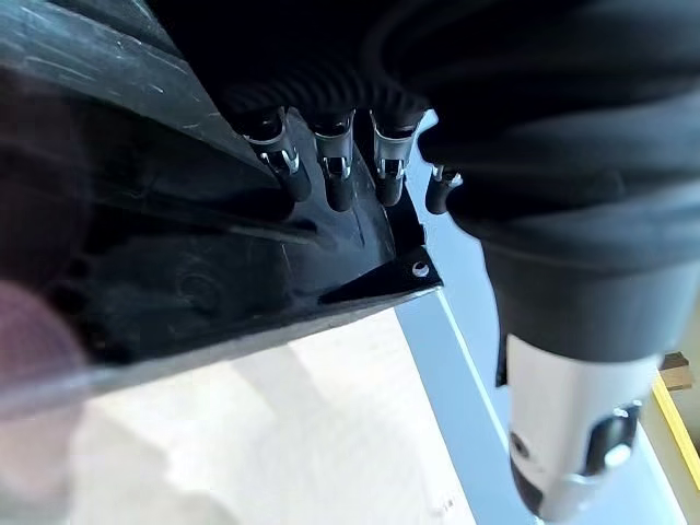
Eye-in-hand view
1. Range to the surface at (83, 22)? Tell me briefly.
13.5 cm from the camera.
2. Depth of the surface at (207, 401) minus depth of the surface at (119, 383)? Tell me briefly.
Approximately 4.0 cm.
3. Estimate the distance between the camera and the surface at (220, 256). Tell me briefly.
That's 14.9 cm.
